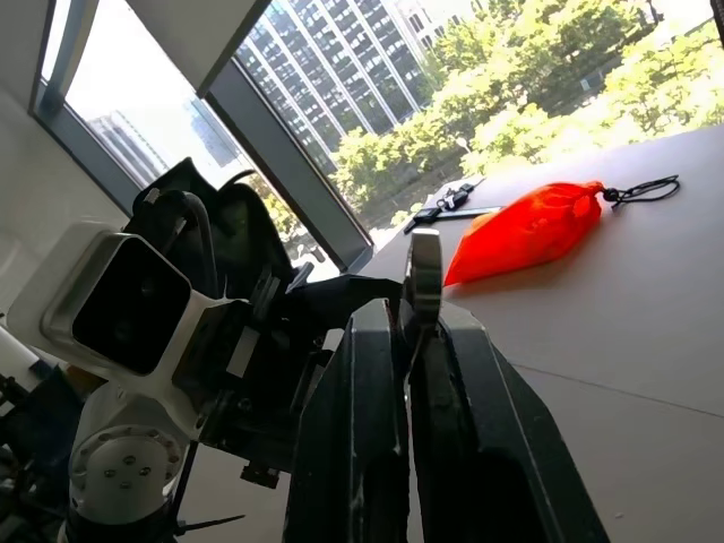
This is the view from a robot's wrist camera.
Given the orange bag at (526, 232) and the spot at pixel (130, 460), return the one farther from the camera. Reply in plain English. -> Between the spot at pixel (130, 460) and the orange bag at (526, 232), the one that lies farther from the camera is the orange bag at (526, 232).
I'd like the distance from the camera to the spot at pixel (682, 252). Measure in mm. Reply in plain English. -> From the viewpoint of this photo, the spot at pixel (682, 252) is 407 millimetres away.
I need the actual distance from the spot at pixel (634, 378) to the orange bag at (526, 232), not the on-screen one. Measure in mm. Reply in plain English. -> Straight-line distance, the spot at pixel (634, 378) to the orange bag at (526, 232): 215 millimetres.
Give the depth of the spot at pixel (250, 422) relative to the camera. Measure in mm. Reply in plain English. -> In camera coordinates, the spot at pixel (250, 422) has a depth of 176 millimetres.
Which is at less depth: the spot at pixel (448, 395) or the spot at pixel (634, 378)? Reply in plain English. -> Between the spot at pixel (448, 395) and the spot at pixel (634, 378), the one closer to the camera is the spot at pixel (448, 395).
